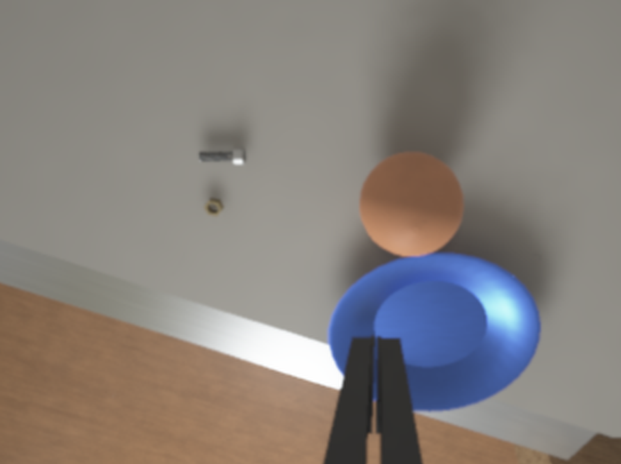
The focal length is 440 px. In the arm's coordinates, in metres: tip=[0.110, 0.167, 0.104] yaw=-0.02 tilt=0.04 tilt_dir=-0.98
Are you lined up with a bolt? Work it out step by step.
Bolt: at (225, 155)
Going straight down, the gripper lands at: (375, 231)
Gap right in the picture ~ -0.087 m
Gap up in the picture ~ 0.024 m
Picture right, in the arm's axes = (cos(yaw), sin(yaw)) = (cos(-0.02), sin(-0.02)) = (1.000, -0.020)
Picture up, in the arm's axes = (-sin(yaw), cos(yaw)) = (0.020, 1.000)
Move = gap right * picture right + gap up * picture up = -0.087 * (1.000, -0.020) + 0.024 * (0.020, 1.000) = (-0.087, 0.026) m
New position = tip + move = (0.110, 0.167) + (-0.087, 0.026) = (0.023, 0.193) m
Length of the move = sqrt((-0.087)**2 + 0.026**2) = 0.091 m
Lined up (within 0.02 m)? 0.091 >= 0.02, so no
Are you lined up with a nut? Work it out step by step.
Nut: at (210, 210)
Going straight down, the gripper lands at: (375, 231)
Gap right in the picture ~ -0.102 m
Gap up in the picture ~ -0.013 m, after correcting for the viewing angle (in raw pixels, the point is above the landing spot)
Picture right, in the arm's axes = (cos(yaw), sin(yaw)) = (cos(-0.02), sin(-0.02)) = (1.000, -0.020)
Picture up, in the arm's axes = (-sin(yaw), cos(yaw)) = (0.020, 1.000)
Move = gap right * picture right + gap up * picture up = -0.102 * (1.000, -0.020) + (-0.013) * (0.020, 1.000) = (-0.102, -0.011) m
New position = tip + move = (0.110, 0.167) + (-0.102, -0.011) = (0.008, 0.156) m
Length of the move = sqrt((-0.102)**2 + (-0.011)**2) = 0.103 m
Lined up (within 0.02 m)? 0.103 >= 0.02, so no
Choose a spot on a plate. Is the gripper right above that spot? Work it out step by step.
Plate: at (443, 326)
Going straight down, the gripper lands at: (375, 231)
Gap right in the picture ~ 0.051 m
Gap up in the picture ~ -0.103 m
Picture right, in the arm's axes = (cos(yaw), sin(yaw)) = (cos(-0.02), sin(-0.02)) = (1.000, -0.020)
Picture up, in the arm's axes = (-sin(yaw), cos(yaw)) = (0.020, 1.000)
Move = gap right * picture right + gap up * picture up = 0.051 * (1.000, -0.020) + (-0.103) * (0.020, 1.000) = (0.049, -0.104) m
New position = tip + move = (0.110, 0.167) + (0.049, -0.104) = (0.159, 0.063) m
Length of the move = sqrt(0.049**2 + (-0.104)**2) = 0.115 m
Lined up (within 0.02 m)? 0.115 >= 0.02, so no
